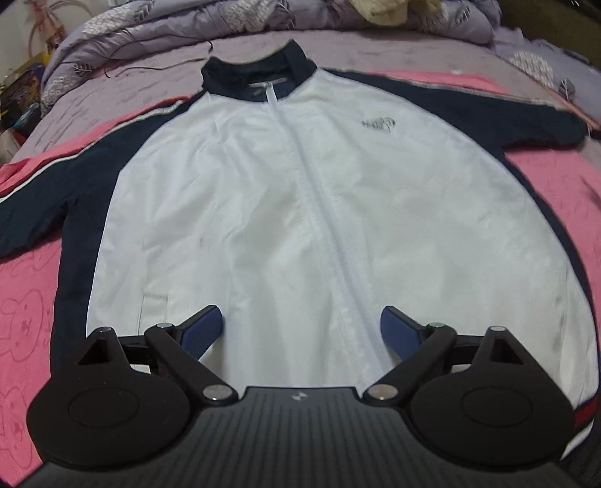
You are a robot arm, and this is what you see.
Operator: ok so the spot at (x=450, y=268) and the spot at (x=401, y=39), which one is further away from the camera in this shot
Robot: the spot at (x=401, y=39)
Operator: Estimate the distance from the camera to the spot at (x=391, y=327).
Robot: 12.3 centimetres
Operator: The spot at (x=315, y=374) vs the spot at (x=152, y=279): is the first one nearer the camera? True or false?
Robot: true
